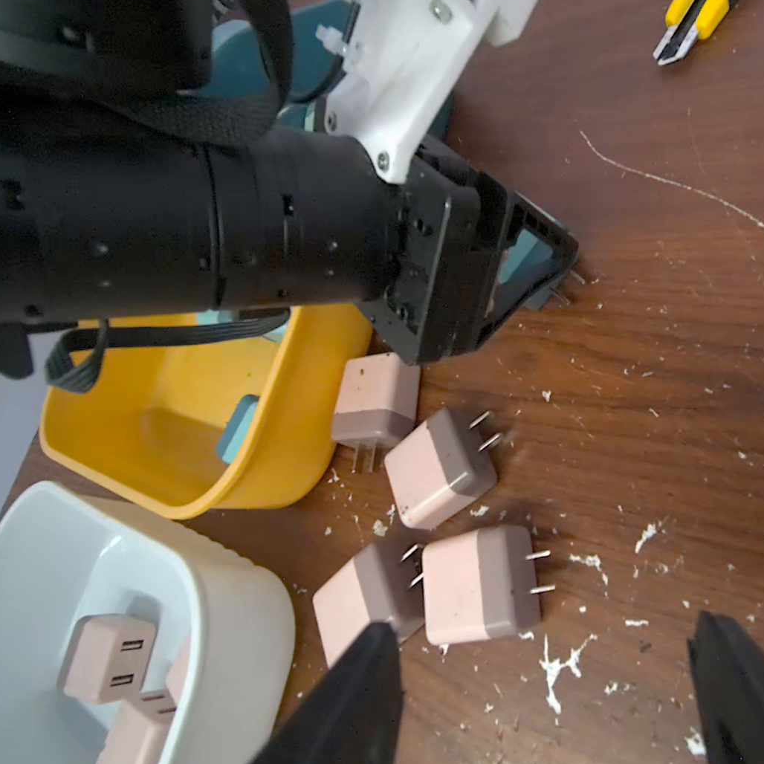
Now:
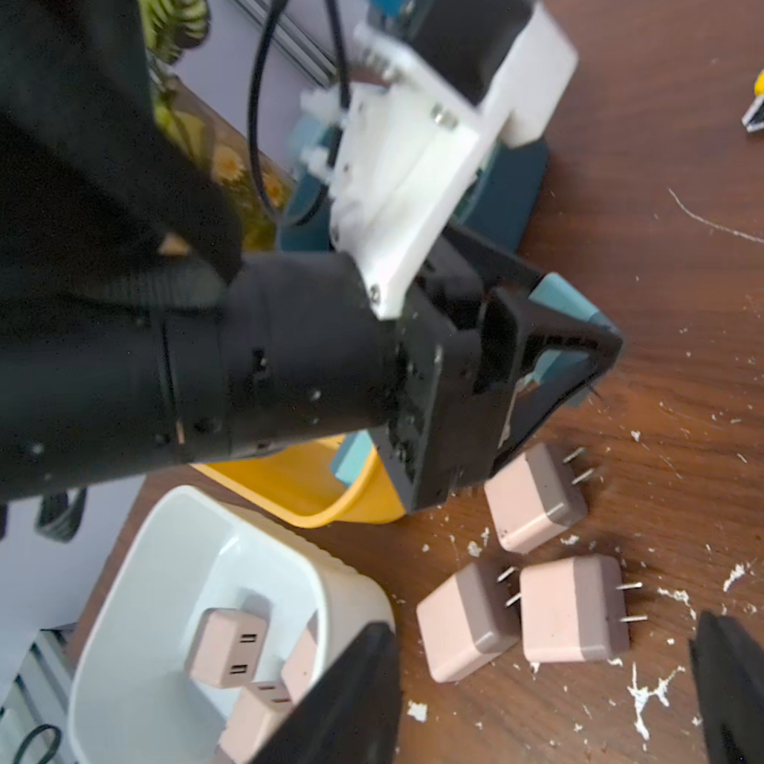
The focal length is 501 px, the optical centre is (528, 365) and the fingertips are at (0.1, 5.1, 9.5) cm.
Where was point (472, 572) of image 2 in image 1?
[371, 554]
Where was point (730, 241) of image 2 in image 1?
[642, 184]
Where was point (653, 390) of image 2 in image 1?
[564, 346]
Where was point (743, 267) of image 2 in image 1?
[655, 211]
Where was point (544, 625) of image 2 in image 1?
[447, 604]
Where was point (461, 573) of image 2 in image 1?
[360, 556]
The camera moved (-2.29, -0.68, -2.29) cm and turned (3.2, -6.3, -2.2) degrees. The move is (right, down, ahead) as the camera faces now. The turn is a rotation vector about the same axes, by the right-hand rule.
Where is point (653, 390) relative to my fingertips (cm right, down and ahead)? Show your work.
In image 1: (564, 346)
Lens distortion: small
Without the rotation = (564, 346) rotated by (-3.2, 6.3, 2.2) degrees = (620, 376)
Shift in x = 620 - 653 = -33 px
Pixels from centre = 620 - 528 = 92 px
Depth = (focal length * move right - pixels from centre * move ahead) / shift = (501 * (-2.29) - 92 * (-2.29)) / (-33) = (-1147.29 - (-210.68)) / (-33) = -936.61 / (-33) = 28.4 cm
Right of the camera = (x - centre x) * depth / focal length = (653 - 528) * 28.4 / 501 = 7.1 cm
Down from the camera = (y - centre y) * depth / focal length = (390 - 365) * 28.4 / 501 = 1.4 cm
From the fingertips = (right, down, depth) - fingertips = (7.1, 1.4, 28.4) - (0.1, 5.1, 9.5) = (7.0, -3.7, 18.9) cm
Would closing now pinch that exact spot? no
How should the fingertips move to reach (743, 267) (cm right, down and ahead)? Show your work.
In image 1: (655, 211)
Lens distortion: small, but non-square pixels can throw off triangulation
Estimated depth ≈ 29.1 cm
Right of the camera ≈ 12.5 cm
Down from the camera ≈ -5.3 cm
From the fingertips = (right, down, depth) - fingertips = (12.5, -5.3, 29.1) - (0.1, 5.1, 9.5) = (12.4, -10.4, 19.6) cm
Would closing now pinch that exact spot? no
